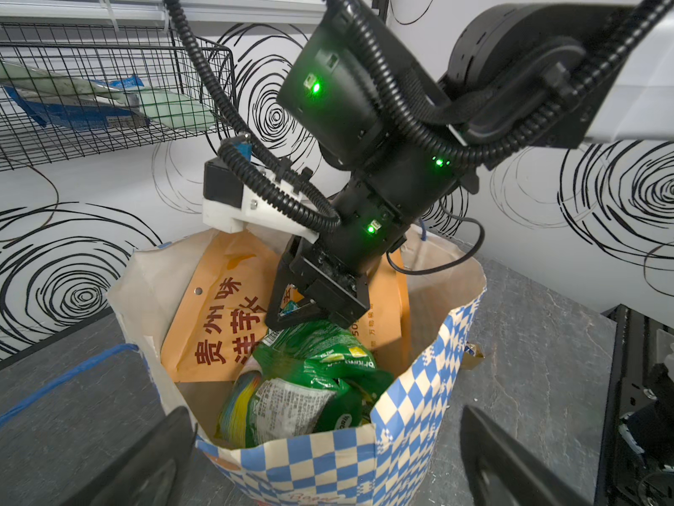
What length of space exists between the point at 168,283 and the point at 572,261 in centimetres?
79.8

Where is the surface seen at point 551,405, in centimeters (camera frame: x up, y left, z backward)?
(-22.5, -33.7, -45.2)

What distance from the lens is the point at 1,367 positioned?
1.384 feet

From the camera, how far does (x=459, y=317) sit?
20.5 cm

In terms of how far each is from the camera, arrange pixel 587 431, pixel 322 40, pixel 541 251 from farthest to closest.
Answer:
pixel 541 251 > pixel 587 431 > pixel 322 40

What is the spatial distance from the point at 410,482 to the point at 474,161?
23.7 centimetres

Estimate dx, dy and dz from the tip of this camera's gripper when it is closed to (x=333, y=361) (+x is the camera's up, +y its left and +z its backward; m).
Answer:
(-0.026, -0.001, -0.124)

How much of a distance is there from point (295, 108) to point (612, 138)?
0.18m

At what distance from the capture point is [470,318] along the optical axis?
0.23m

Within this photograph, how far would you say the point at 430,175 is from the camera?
0.18 meters

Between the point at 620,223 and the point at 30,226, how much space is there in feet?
3.39

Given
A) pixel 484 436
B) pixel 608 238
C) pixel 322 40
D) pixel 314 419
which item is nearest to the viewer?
pixel 484 436

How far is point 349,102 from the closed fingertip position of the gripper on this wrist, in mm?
143

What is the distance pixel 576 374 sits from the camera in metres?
0.50

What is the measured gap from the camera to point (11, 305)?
0.42 m

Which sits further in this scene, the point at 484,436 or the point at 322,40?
the point at 322,40

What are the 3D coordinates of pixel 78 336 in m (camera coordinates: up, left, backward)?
(-0.130, 0.434, -0.455)

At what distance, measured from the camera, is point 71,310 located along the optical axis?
482 millimetres

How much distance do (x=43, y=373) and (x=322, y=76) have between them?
566 millimetres

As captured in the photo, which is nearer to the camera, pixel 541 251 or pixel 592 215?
pixel 592 215

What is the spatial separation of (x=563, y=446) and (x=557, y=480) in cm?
48.8

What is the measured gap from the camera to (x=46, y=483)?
31.6 cm

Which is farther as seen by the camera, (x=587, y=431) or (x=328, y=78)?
(x=587, y=431)

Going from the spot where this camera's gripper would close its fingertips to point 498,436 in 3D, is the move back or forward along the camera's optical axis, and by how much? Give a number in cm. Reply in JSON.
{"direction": "back", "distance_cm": 1.7}

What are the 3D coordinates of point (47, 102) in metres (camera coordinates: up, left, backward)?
(0.149, 0.307, -0.290)

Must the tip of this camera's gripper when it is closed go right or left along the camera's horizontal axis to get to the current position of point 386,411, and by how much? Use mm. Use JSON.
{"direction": "right", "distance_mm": 30}

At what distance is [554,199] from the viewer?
63.5cm
